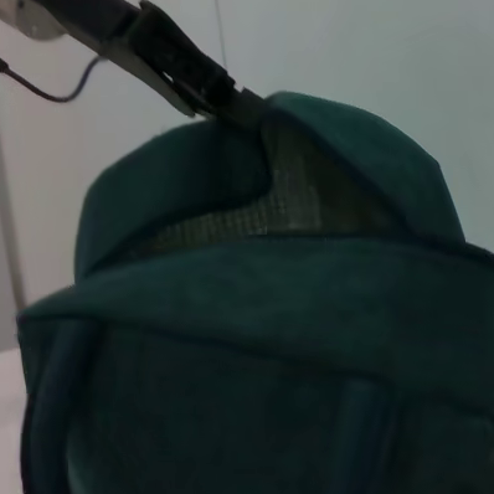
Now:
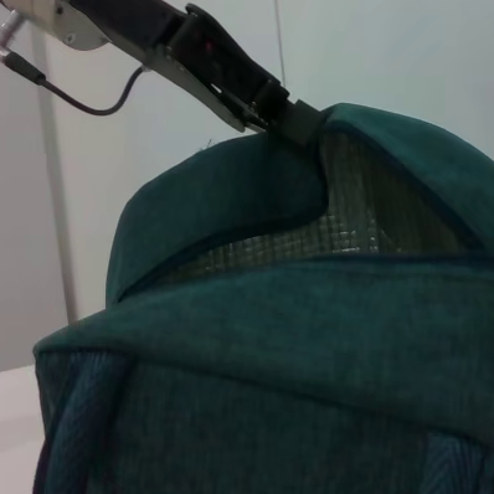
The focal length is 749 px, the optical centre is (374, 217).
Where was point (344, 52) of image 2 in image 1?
[281, 43]
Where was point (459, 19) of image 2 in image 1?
[384, 13]
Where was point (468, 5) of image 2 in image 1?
[392, 0]
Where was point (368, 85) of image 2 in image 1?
[304, 73]
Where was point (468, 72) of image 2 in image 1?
[394, 61]
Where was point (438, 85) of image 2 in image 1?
[368, 72]
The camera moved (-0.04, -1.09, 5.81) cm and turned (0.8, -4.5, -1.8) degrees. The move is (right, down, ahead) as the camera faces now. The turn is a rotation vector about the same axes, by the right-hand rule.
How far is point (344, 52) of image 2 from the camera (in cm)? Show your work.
Match in image 1: (281, 43)
Lens distortion: small
Corrected for the turn = (281, 43) rotated by (-0.8, 4.5, 1.8) degrees = (346, 53)
Shift in x = 346 - 344 = 2 px, too small to triangulate
Depth ≈ 62.0 cm
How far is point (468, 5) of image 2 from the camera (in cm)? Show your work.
Match in image 1: (392, 0)
Lens distortion: small
Corrected for the turn = (392, 0) rotated by (-0.8, 4.5, 1.8) degrees = (458, 12)
Shift in x = 458 - 468 = -10 px
Pixels from centre = 458 - 374 = 84 px
Depth = (focal length × move right - pixels from centre × move ahead) / shift = (749 × (-0.04) - 84 × 5.81) / (-10) = (-29.96 - 488.04) / (-10) = -518 / (-10) = 51.8 cm
